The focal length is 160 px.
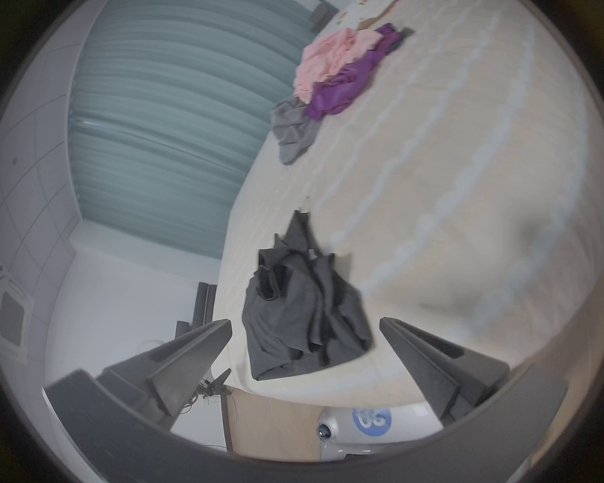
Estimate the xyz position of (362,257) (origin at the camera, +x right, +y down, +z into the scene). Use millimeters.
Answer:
(66, 16, 170)

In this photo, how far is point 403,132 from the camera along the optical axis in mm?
152

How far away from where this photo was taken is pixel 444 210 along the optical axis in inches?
4.19

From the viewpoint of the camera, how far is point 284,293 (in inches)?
9.84

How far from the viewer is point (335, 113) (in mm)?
293

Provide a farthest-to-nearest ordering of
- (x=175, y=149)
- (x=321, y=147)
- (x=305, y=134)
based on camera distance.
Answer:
(x=175, y=149)
(x=305, y=134)
(x=321, y=147)

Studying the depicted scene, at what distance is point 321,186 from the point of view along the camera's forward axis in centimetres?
27.4

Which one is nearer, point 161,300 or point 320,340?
point 320,340

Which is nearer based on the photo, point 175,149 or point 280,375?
point 280,375

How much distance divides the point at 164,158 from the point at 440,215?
2097 mm

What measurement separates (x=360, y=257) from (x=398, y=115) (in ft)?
0.633

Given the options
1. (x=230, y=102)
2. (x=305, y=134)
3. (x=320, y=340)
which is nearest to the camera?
(x=320, y=340)

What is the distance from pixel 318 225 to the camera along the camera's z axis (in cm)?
25.2

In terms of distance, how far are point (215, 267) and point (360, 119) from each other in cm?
280.6

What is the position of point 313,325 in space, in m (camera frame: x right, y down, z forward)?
(0.013, 0.094, 0.172)

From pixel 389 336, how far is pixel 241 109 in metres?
1.729

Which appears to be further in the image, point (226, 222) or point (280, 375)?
point (226, 222)

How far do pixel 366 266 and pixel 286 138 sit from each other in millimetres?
377

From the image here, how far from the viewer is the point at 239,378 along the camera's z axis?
0.360 meters

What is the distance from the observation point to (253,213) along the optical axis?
0.641m

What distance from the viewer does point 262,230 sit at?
0.480 meters

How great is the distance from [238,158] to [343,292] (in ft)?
5.714

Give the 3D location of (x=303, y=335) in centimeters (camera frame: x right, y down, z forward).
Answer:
(0.2, 10.5, 16.9)
